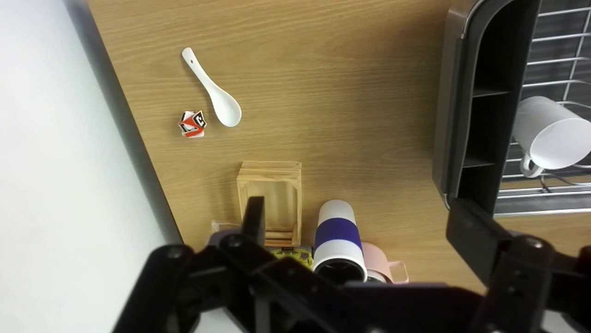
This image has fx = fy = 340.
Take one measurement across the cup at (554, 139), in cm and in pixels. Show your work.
Actual span ~ 10.5 cm
Edges: (542, 96), (562, 168)
Span in the image = sqrt((562 - 542)**2 + (168 - 96)**2) = 75 px
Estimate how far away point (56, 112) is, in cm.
55.0
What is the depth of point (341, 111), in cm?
57.3
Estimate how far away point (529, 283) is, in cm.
8.8
